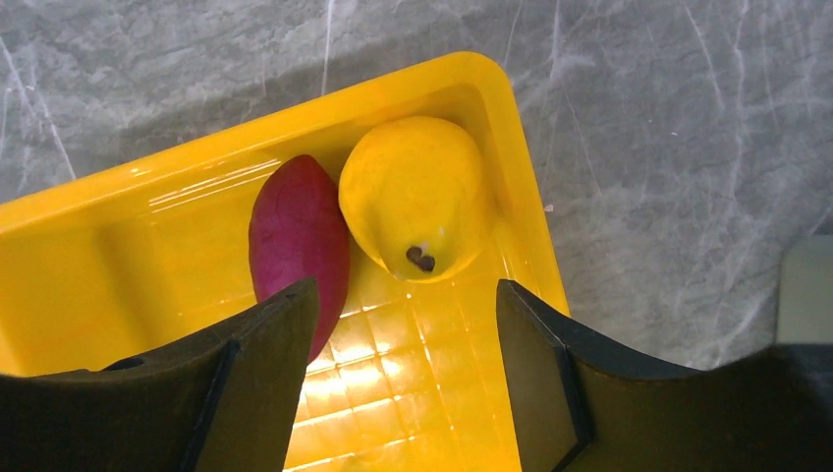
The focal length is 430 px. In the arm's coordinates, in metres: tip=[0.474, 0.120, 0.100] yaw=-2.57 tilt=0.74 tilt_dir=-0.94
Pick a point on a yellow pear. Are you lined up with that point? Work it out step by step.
Yellow pear: pixel (415, 197)
Going straight down, the gripper lands at: (407, 287)
Offset right in the image ≈ 0.002 m
Offset up in the image ≈ 0.031 m
Image right, in the arm's axes = (cos(yaw), sin(yaw)) = (cos(-2.57), sin(-2.57)) = (-0.841, -0.541)
Image up, in the arm's axes = (-sin(yaw), cos(yaw)) = (0.541, -0.841)
Move = offset right × image right + offset up × image up = 0.002 × (-0.841, -0.541) + 0.031 × (0.541, -0.841) = (0.015, -0.027) m
New position = tip + move = (0.474, 0.120) + (0.015, -0.027) = (0.489, 0.093) m
Length of the move = √(0.015² + (-0.027)²) = 0.031 m
Lined up (within 0.02 m)? 0.031 ≥ 0.02, so no
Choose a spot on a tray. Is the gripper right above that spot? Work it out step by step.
Tray: pixel (126, 265)
Going straight down, the gripper lands at: (407, 287)
Offset right in the image ≈ -0.168 m
Offset up in the image ≈ -0.011 m, ignoring height (the point only appears above the landing spot because of the viewpoint)
Image right, in the arm's axes = (cos(yaw), sin(yaw)) = (cos(-2.57), sin(-2.57)) = (-0.841, -0.541)
Image up, in the arm's axes = (-sin(yaw), cos(yaw)) = (0.541, -0.841)
Move = offset right × image right + offset up × image up = -0.168 × (-0.841, -0.541) + (-0.011) × (0.541, -0.841) = (0.135, 0.100) m
New position = tip + move = (0.474, 0.120) + (0.135, 0.100) = (0.609, 0.220) m
Length of the move = √(0.135² + 0.100²) = 0.168 m
Lined up (within 0.02 m)? 0.168 ≥ 0.02, so no
